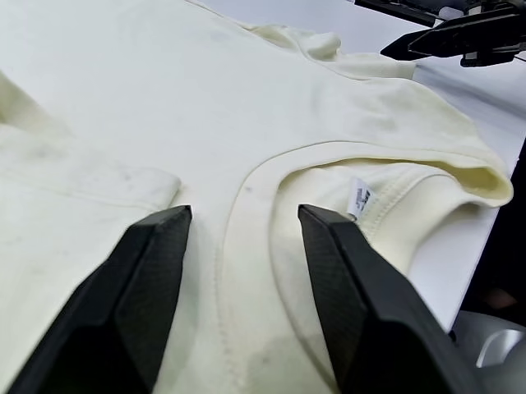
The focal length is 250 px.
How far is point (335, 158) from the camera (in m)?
0.143
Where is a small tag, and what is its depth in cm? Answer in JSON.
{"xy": [360, 196], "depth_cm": 11.8}
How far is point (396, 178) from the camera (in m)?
0.126
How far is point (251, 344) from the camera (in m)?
0.076
